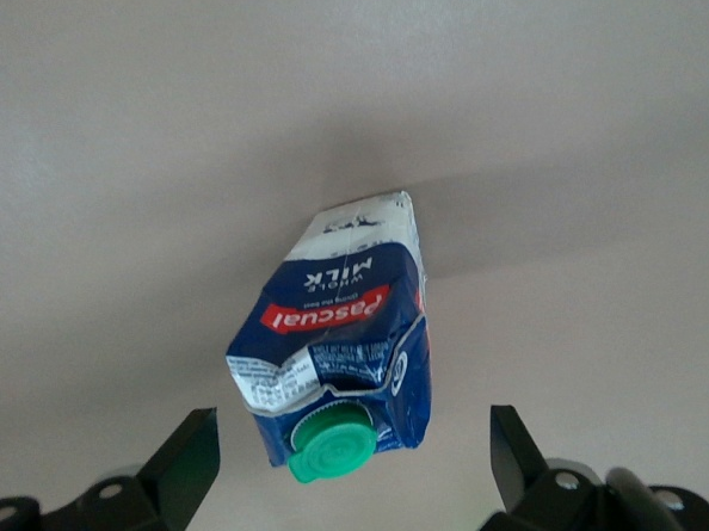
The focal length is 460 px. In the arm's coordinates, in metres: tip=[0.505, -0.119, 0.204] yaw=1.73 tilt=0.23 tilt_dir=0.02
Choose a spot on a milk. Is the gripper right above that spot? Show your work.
Milk: at (340, 334)
Where the gripper would land: (356, 396)
Gap right in the image ≈ -0.005 m
Gap up in the image ≈ 0.023 m
Image right, in the arm's axes = (cos(yaw), sin(yaw)) = (cos(1.73), sin(1.73)) = (-0.159, 0.987)
Image up, in the arm's axes = (-sin(yaw), cos(yaw)) = (-0.987, -0.159)
Move = gap right × image right + gap up × image up = -0.005 × (-0.159, 0.987) + 0.023 × (-0.987, -0.159) = (-0.022, -0.009) m
New position = tip + move = (0.505, -0.119) + (-0.022, -0.009) = (0.483, -0.128) m
Length of the move = √((-0.022)² + (-0.009)²) = 0.024 m
Lined up (within 0.02 m)? 0.024 ≥ 0.02, so no
